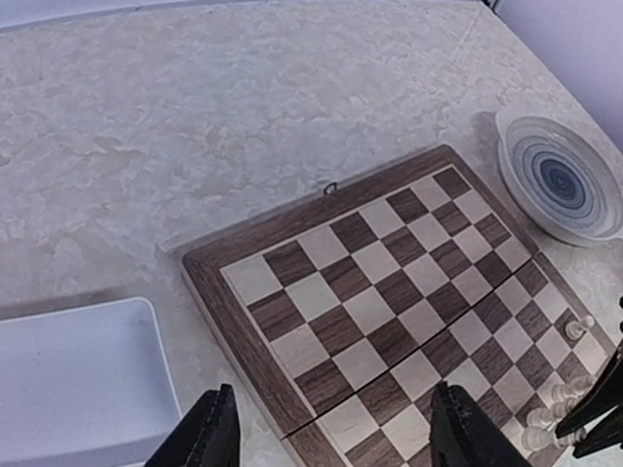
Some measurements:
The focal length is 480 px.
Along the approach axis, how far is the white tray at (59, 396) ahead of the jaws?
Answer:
10.2 cm along the approach axis.
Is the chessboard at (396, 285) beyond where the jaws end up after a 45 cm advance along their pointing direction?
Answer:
no
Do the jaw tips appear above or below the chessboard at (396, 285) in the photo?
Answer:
The jaw tips appear below the chessboard at (396, 285) in the photo.
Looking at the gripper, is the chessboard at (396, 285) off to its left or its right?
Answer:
Right for the chessboard at (396, 285).
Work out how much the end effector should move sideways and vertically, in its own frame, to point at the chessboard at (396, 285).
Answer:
It's 5.2 cm right and 14.3 cm down in the gripper's frame.
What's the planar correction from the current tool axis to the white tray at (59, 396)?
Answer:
The in-plane displacement from the gripper axis to the white tray at (59, 396) amounts to 17.6 cm left and 15.4 cm down.
